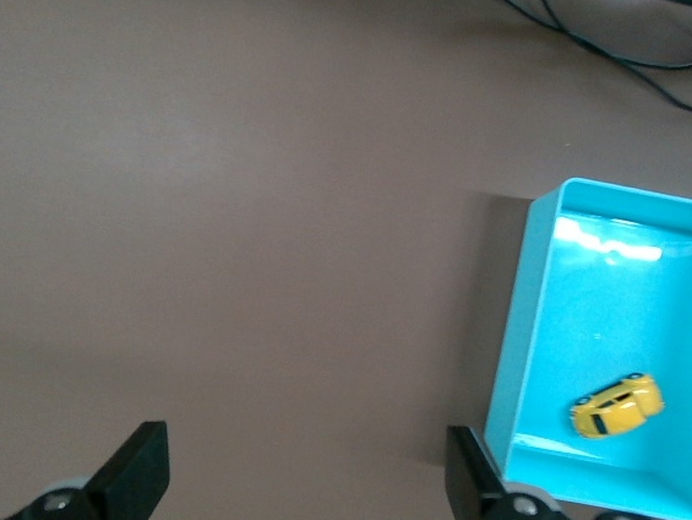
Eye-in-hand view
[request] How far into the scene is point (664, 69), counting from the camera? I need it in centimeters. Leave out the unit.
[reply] 57.1
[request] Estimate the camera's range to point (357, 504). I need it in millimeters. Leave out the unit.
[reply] 574
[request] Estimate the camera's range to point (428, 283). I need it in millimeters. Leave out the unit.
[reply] 572
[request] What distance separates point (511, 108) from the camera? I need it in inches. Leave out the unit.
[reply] 22.5
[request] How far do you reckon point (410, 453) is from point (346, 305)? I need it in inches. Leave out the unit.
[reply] 7.7
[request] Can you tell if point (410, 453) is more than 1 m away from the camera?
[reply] No
